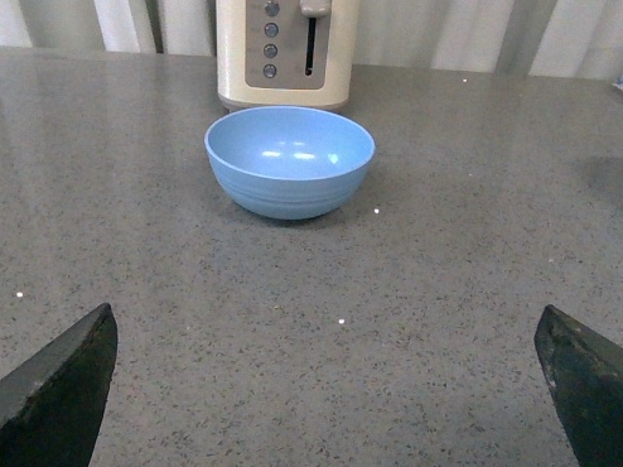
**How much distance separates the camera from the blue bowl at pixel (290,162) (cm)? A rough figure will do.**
It's 45 centimetres away.

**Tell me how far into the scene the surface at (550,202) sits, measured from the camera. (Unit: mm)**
About 459 millimetres.

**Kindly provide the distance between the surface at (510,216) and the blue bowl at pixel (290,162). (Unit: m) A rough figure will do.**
Roughly 0.19 metres.

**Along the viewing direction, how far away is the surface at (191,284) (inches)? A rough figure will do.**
The depth is 13 inches.

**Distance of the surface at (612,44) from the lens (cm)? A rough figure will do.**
Roughly 79 centimetres.

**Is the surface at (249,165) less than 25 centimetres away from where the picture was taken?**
no

